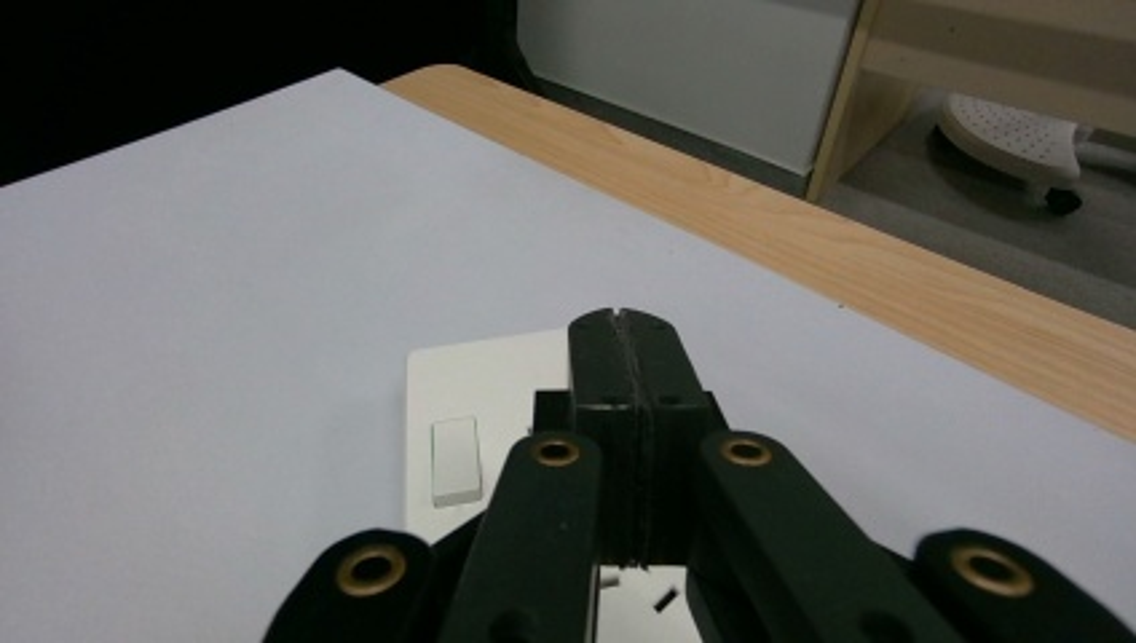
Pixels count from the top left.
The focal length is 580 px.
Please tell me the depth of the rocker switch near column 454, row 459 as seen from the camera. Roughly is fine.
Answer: 17 cm.
